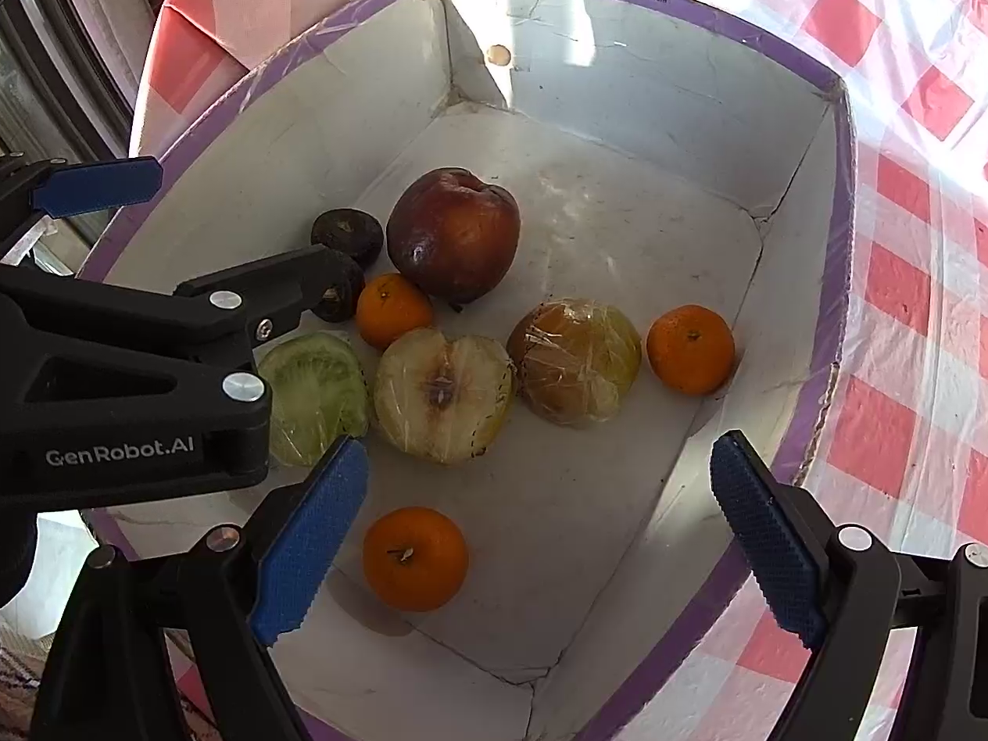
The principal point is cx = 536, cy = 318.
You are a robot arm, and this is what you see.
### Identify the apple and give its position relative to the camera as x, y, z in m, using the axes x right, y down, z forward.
(-0.038, -0.036, 0.209)

